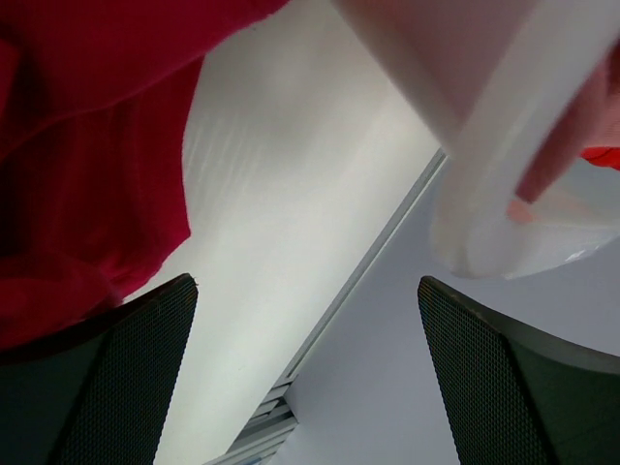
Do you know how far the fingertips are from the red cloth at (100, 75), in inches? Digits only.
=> 3.7
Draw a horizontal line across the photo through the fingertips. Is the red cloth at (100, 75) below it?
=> no
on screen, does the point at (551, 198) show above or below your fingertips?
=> above
